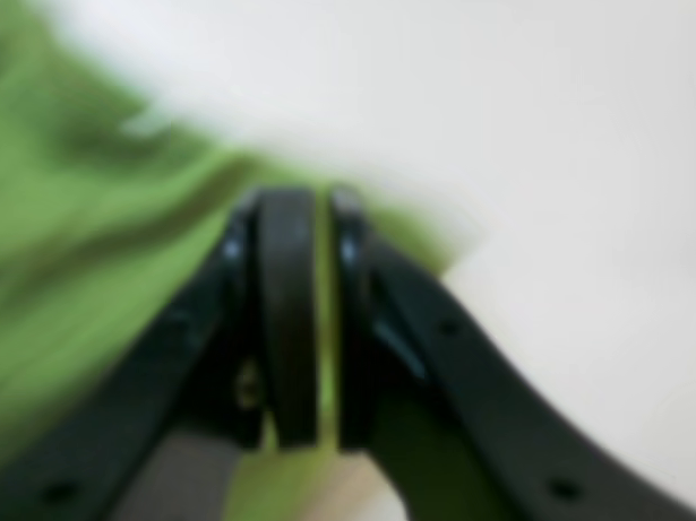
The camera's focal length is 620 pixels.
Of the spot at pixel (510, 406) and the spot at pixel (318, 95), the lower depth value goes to the spot at pixel (510, 406).
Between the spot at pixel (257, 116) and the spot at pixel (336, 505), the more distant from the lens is the spot at pixel (257, 116).
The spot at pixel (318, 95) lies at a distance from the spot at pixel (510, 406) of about 0.178 m.
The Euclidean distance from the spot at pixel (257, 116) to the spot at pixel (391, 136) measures 0.048 m.
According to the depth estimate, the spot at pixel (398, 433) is 0.088 m from the camera.
